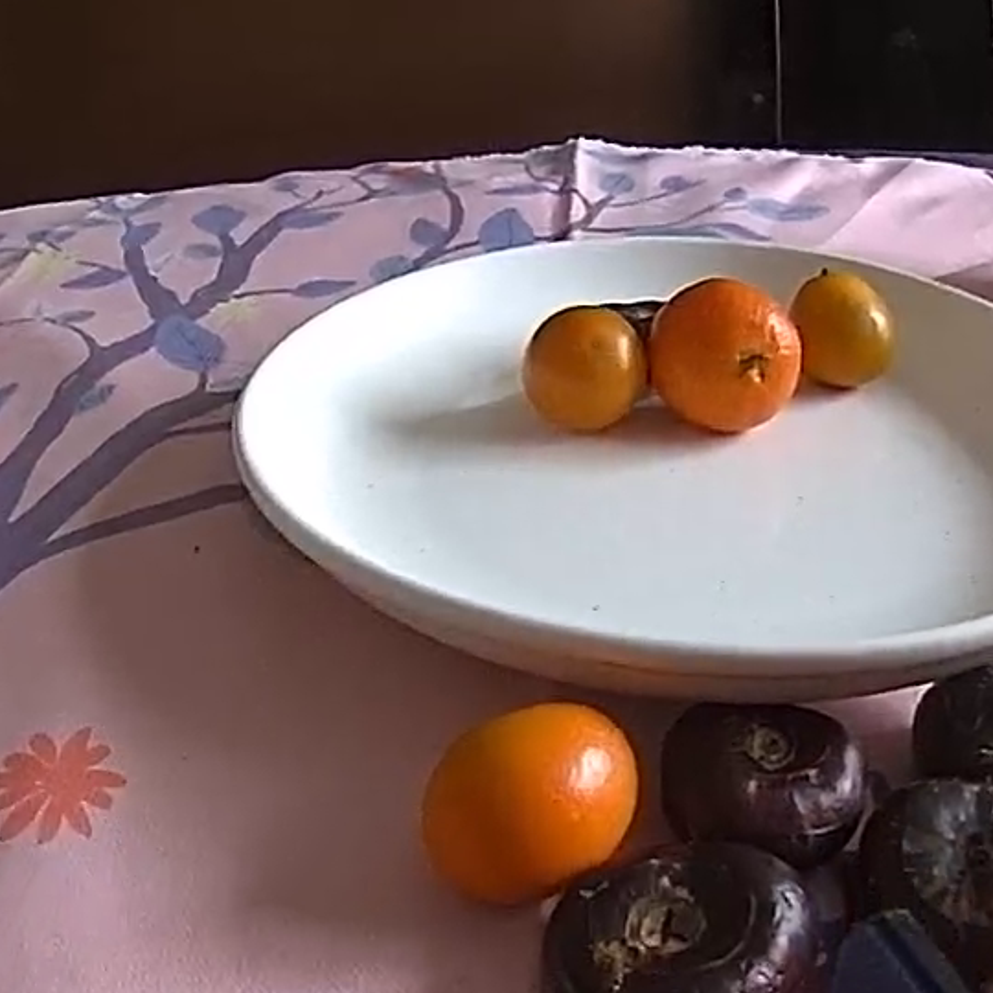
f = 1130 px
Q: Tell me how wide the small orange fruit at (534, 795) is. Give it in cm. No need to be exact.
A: Somewhere near 4 cm.
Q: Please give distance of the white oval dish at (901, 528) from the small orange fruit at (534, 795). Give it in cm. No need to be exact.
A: 16 cm or so.
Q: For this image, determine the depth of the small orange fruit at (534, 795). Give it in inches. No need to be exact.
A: I'd say 7 in.
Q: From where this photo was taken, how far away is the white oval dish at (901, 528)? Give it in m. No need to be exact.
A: The camera is 0.28 m from the white oval dish at (901, 528).
